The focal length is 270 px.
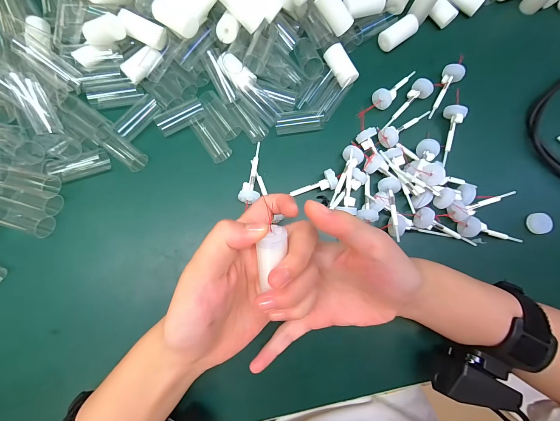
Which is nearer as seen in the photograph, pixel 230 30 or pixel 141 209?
pixel 230 30

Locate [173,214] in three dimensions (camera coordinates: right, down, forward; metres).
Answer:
(-0.117, 0.005, 0.289)

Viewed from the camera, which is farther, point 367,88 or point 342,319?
point 367,88

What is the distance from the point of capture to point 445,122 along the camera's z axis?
0.288m

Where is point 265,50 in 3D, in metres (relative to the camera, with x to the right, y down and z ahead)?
(-0.015, -0.162, 0.268)

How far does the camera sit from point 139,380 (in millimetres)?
173

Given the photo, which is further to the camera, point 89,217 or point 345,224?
point 89,217

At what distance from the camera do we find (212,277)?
15.3 cm

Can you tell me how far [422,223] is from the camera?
0.853 feet

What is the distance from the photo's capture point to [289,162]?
0.279m

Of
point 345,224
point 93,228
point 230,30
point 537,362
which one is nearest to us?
point 345,224

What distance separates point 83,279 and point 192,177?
15.9cm

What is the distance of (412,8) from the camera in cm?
29.8

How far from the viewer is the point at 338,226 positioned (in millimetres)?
154

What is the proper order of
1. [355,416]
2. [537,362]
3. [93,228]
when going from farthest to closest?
1. [355,416]
2. [93,228]
3. [537,362]

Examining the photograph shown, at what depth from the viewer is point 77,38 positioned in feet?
0.882

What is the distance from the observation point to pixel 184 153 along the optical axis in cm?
27.9

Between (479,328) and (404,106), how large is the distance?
0.217 meters

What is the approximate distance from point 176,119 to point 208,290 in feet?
0.617

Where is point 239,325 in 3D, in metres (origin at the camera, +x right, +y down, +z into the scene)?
(-0.028, 0.078, 0.181)

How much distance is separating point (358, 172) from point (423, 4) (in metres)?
0.199

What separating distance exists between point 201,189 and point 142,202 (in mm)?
63
